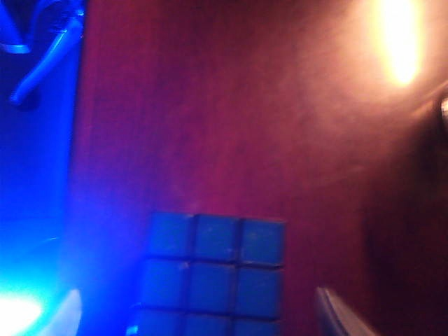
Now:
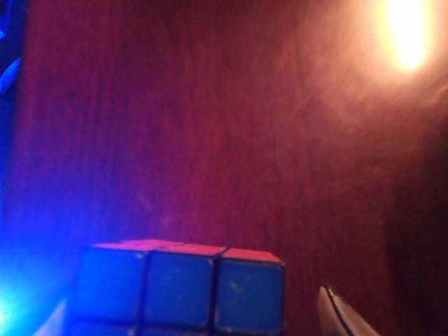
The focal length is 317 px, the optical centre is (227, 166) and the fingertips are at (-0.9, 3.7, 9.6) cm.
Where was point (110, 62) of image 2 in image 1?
[150, 82]
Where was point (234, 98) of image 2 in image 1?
[246, 111]
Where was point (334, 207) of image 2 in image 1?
[322, 196]
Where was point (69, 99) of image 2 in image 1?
[118, 111]
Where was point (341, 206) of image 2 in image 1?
[328, 195]
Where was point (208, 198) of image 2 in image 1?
[227, 189]
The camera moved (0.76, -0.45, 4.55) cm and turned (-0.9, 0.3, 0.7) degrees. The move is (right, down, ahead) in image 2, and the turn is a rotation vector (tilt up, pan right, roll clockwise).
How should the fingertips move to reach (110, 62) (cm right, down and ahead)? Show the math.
Same point in image 1: (150, 82)
Lens distortion: small
With the camera's turn undone = (150, 82) rotated by (0.9, -0.3, -0.7) degrees = (147, 77)
Parallax in x = 147 - 110 = 37 px
Pixels from centre = 147 - 227 = -80 px
Depth = (focal length × move right - pixels from centre × move ahead) / parallax = (317 × 0.76 - (-80) × 4.55) / 37 = (240.92 - (-364)) / 37 = 604.92 / 37 = 16.3 cm
Right of the camera = (x - centre x) × depth / focal length = (110 - 227) × 16.3 / 317 = -6.0 cm
Down from the camera = (y - centre y) × depth / focal length = (62 - 166) × 16.3 / 317 = -5.3 cm
Offset = (right, down, depth) - fingertips = (-6.0, -5.3, 16.3) - (-0.9, 3.7, 9.6) = (-5.1, -9.0, 6.7) cm
Between the fingers? no
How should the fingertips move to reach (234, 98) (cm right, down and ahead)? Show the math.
Same point in image 1: (246, 111)
Lens distortion: small
With the camera's turn undone = (246, 111) rotated by (0.9, -0.3, -0.7) degrees = (244, 106)
Parallax in x = 244 - 234 = 10 px
Pixels from centre = 244 - 227 = 17 px
Depth = (focal length × move right - pixels from centre × move ahead) / parallax = (317 × 0.76 - 17 × 4.55) / 10 = (240.92 - 77.35) / 10 = 163.57 / 10 = 16.4 cm
Right of the camera = (x - centre x) × depth / focal length = (234 - 227) × 16.4 / 317 = 0.4 cm
Down from the camera = (y - centre y) × depth / focal length = (98 - 166) × 16.4 / 317 = -3.5 cm
Offset = (right, down, depth) - fingertips = (0.4, -3.5, 16.4) - (-0.9, 3.7, 9.6) = (1.3, -7.2, 6.8) cm
Between the fingers? no
